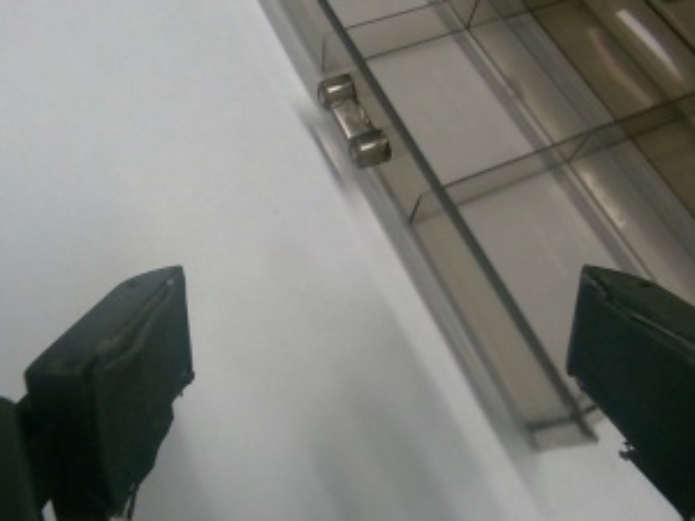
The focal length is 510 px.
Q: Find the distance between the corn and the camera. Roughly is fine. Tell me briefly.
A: I can't see the corn here.
Q: Give the pixel coordinates of the small shiny latch.
A: (355, 121)
Q: Work out how far the spot at (666, 411) is from the camera's viewpoint. Roughly is fine. Answer in a sentence.
A: The distance from the camera to the spot at (666, 411) comes out to 7 cm.
Q: Tell me how far into the scene the spot at (360, 422) sits, measured from the camera. Roughly is fine. Answer in a sentence.
A: The photo places the spot at (360, 422) at a depth of 14 cm.
